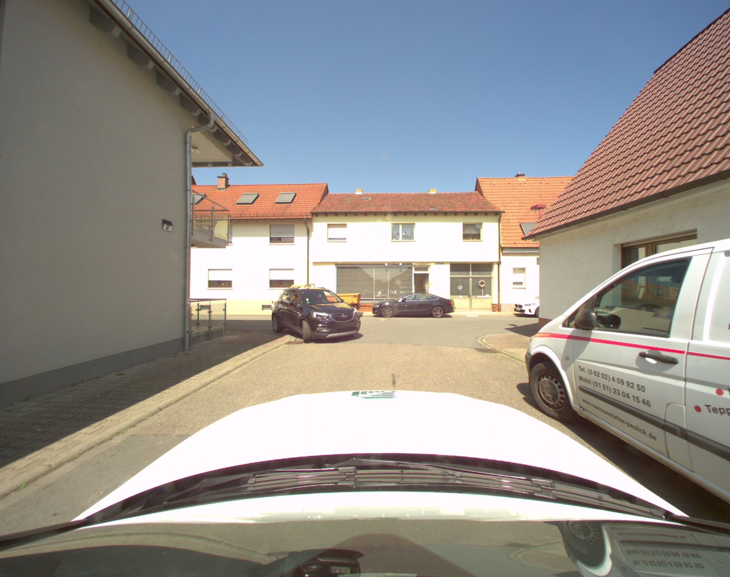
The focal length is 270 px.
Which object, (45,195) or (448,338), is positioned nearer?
(45,195)

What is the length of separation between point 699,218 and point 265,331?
11.3m

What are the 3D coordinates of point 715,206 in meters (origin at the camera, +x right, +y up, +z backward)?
(5.14, 1.19, -4.07)

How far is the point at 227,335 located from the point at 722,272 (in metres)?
10.3

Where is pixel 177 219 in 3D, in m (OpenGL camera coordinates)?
(-4.58, 1.58, -6.48)

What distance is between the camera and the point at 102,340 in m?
4.79

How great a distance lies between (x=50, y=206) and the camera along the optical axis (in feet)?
13.1

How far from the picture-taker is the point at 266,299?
18575 millimetres

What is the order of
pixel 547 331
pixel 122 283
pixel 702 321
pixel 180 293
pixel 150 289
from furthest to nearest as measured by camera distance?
pixel 180 293 > pixel 150 289 > pixel 122 283 > pixel 547 331 > pixel 702 321

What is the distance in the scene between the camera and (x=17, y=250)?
363cm

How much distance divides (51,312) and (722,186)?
992 cm

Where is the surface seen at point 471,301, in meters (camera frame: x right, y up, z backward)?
(6.79, -0.93, -18.32)

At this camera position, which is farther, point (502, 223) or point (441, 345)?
point (502, 223)

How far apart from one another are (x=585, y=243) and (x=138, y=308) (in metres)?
10.1

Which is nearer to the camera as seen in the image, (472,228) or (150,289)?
(150,289)

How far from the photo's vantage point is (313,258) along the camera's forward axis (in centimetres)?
1833

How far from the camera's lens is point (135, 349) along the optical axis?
5.38 m

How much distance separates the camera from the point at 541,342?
345 centimetres

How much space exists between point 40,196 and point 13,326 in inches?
70.9

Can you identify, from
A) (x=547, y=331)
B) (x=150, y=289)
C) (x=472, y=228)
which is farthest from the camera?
(x=472, y=228)

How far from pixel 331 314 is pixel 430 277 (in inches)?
455

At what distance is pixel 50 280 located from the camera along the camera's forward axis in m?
4.01

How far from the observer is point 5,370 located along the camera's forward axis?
3.52m
